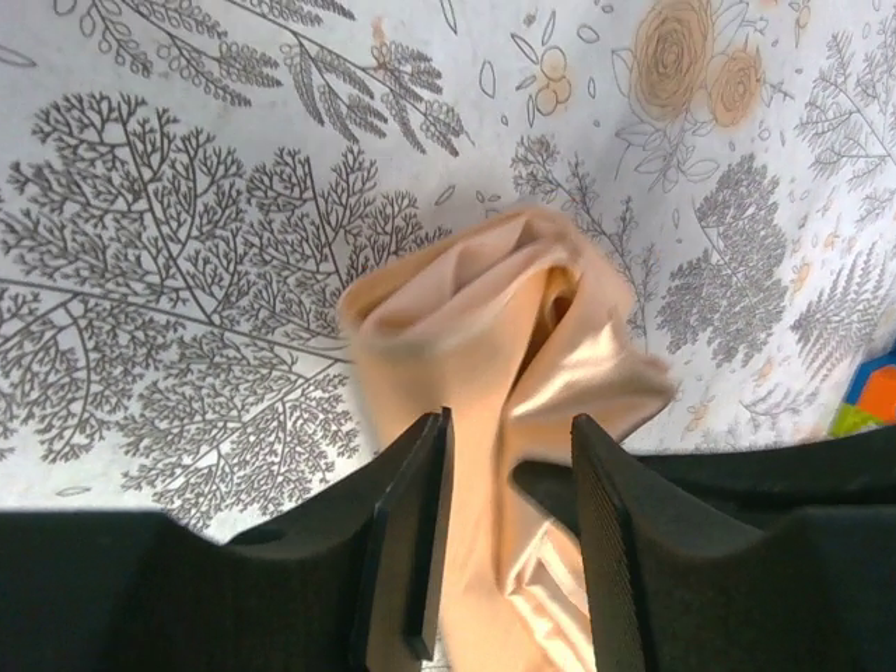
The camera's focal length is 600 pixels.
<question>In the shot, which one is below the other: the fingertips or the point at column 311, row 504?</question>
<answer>The point at column 311, row 504.</answer>
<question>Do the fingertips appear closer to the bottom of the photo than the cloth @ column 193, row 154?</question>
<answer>Yes.</answer>
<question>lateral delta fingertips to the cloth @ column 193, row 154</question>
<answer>0.064 metres to the left.</answer>
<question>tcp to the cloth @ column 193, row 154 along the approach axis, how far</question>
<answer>0.026 metres.</answer>
